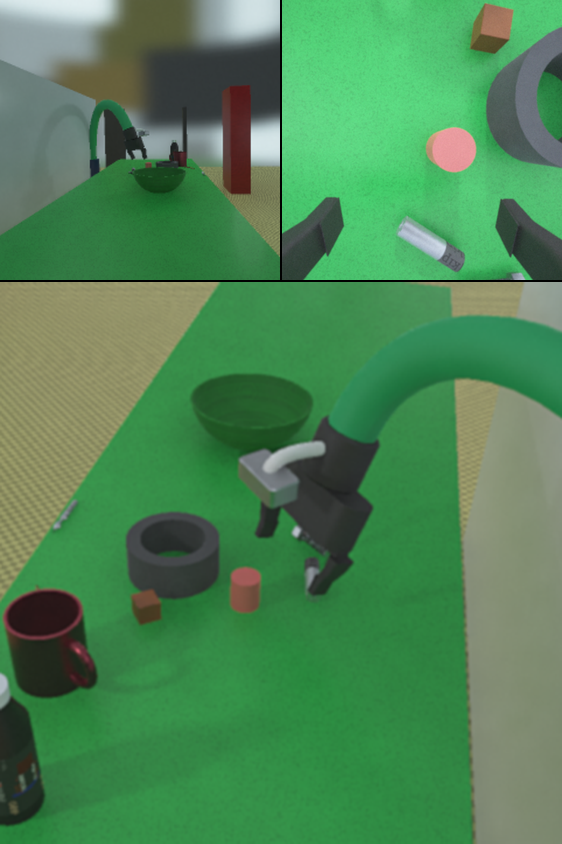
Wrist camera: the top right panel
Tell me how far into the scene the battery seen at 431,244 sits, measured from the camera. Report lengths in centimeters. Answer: 15.8 cm
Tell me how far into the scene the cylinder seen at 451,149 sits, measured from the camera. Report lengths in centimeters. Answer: 13.9 cm
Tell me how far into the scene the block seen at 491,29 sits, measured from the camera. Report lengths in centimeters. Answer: 15.9 cm
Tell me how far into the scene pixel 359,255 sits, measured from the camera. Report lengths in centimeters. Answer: 16.9 cm
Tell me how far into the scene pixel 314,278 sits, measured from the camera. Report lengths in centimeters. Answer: 16.5 cm
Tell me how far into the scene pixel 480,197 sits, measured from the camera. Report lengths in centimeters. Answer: 18.2 cm
